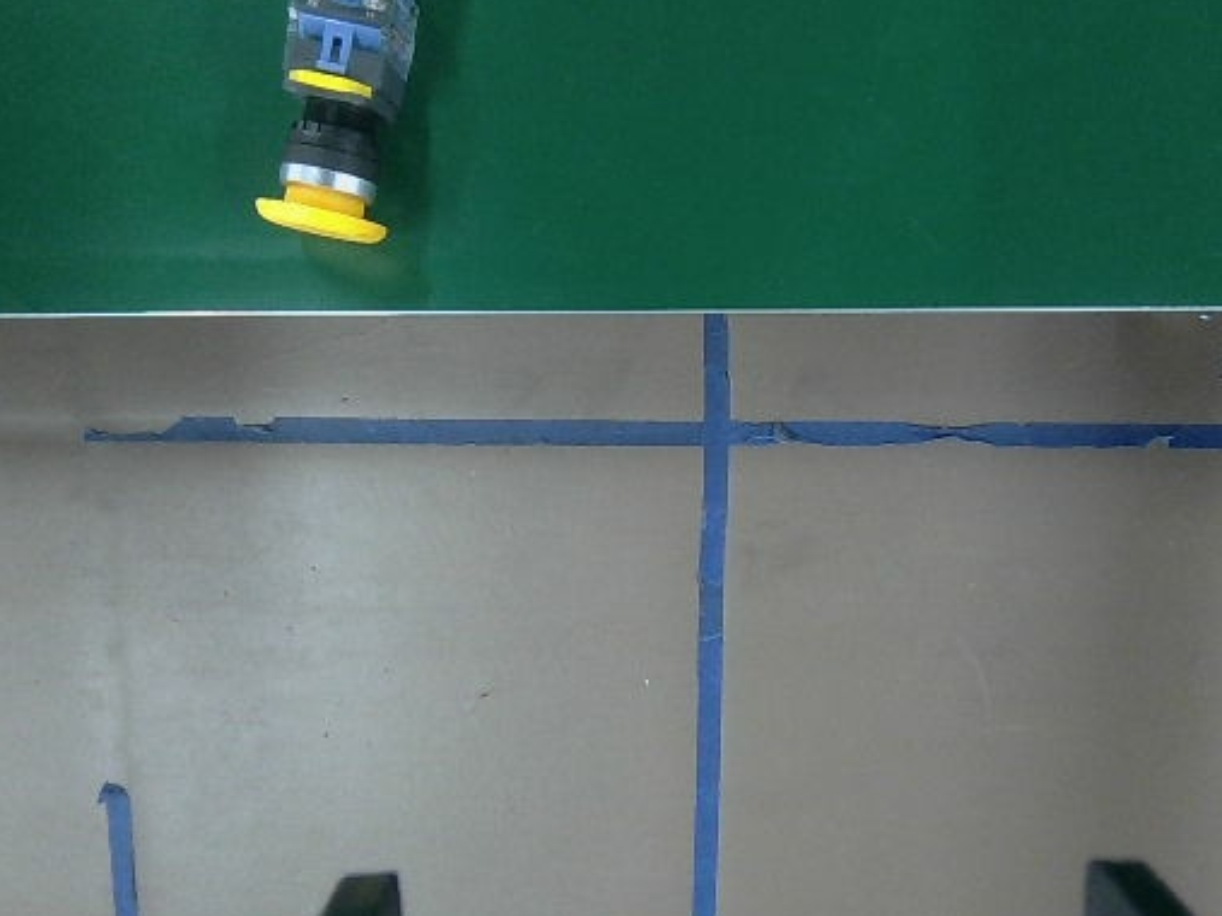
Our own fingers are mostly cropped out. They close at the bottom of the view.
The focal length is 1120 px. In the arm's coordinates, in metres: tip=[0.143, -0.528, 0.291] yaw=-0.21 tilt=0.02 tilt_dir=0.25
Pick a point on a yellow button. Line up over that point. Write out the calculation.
Yellow button: pixel (336, 126)
Where the gripper would land: (675, 554)
Gap right in the picture: about -0.103 m
Gap up in the picture: about 0.149 m
Picture right, in the arm's axes = (cos(yaw), sin(yaw)) = (cos(-0.21), sin(-0.21)) = (0.978, -0.208)
Picture up, in the arm's axes = (-sin(yaw), cos(yaw)) = (0.208, 0.978)
Move = gap right * picture right + gap up * picture up = -0.103 * (0.978, -0.208) + 0.149 * (0.208, 0.978) = (-0.070, 0.167) m
New position = tip + move = (0.143, -0.528) + (-0.070, 0.167) = (0.073, -0.361) m
Distance to move = sqrt((-0.070)^2 + 0.167^2) = 0.181 m
Lined up already (within 0.02 m)? 0.181 >= 0.02, so no
